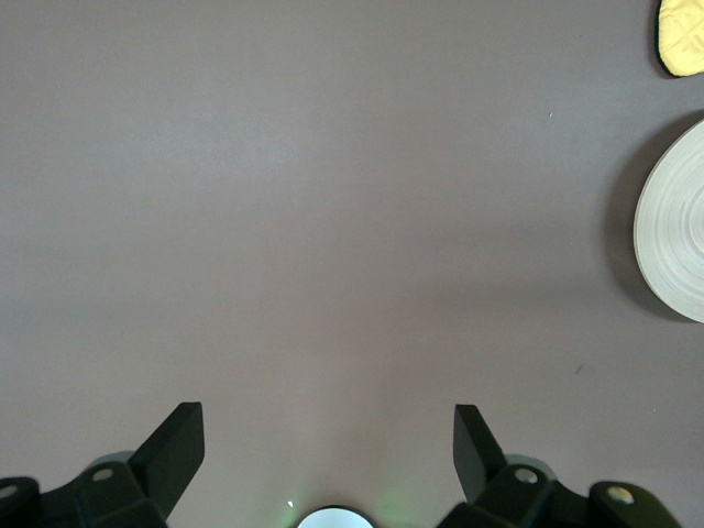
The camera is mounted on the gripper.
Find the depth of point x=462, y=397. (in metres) 0.663 metres
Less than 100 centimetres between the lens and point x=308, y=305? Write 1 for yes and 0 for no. 1
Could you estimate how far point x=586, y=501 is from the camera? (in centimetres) 10.1 centimetres
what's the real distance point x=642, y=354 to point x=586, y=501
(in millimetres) 660 millimetres
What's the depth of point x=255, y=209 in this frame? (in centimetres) 61.6 centimetres
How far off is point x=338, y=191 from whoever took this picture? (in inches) 23.9 inches
